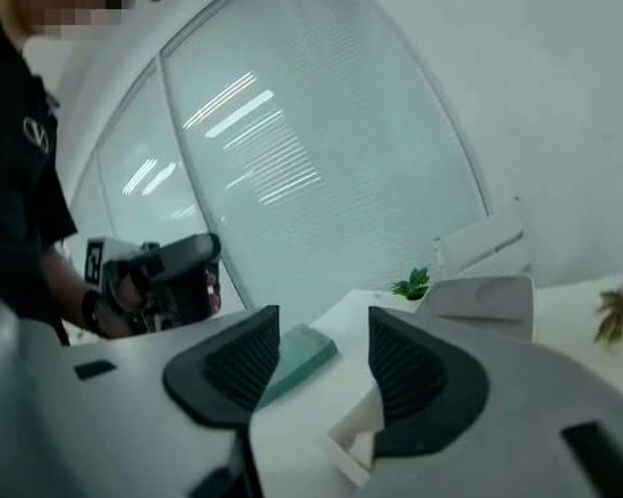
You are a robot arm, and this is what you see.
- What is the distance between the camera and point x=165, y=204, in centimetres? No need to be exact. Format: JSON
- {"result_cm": 96}
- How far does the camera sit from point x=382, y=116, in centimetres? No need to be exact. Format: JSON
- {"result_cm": 56}
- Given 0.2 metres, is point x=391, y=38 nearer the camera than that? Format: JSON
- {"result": false}
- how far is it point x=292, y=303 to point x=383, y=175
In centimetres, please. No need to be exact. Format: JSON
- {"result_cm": 65}
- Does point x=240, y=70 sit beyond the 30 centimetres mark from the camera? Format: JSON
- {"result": true}
